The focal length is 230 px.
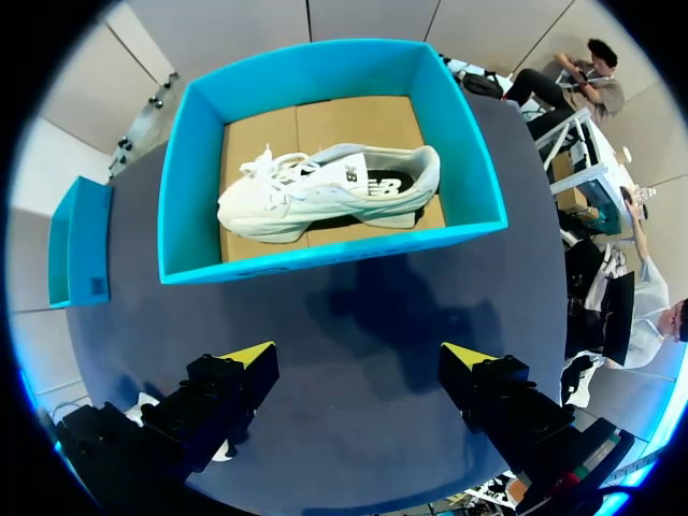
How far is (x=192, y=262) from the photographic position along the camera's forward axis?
23.3 centimetres

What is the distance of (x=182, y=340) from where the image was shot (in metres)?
0.302

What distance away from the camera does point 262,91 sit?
10.43 inches

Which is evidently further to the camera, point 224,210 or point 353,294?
point 353,294

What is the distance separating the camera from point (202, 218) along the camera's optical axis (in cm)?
26.3

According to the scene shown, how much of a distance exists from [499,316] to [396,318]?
0.192 m

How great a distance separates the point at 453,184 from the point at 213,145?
38.6cm

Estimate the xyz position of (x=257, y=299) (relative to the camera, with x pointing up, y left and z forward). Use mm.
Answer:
(-53, 153, 315)

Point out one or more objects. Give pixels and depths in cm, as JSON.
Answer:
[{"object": "teal shoebox", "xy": [333, 249], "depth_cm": 18.4}]

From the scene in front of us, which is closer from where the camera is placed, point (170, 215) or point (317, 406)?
point (170, 215)

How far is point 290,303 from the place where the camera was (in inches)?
12.50

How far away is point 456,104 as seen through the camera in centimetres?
21.3

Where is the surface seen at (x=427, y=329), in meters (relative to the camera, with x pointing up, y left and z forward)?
(-0.100, -0.105, 0.327)

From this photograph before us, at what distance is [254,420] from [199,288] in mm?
254

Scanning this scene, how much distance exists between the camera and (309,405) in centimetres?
31.1

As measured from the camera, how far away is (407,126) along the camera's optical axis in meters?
0.335

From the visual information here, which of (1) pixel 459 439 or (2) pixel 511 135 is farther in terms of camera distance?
(2) pixel 511 135

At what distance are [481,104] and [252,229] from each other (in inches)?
20.63
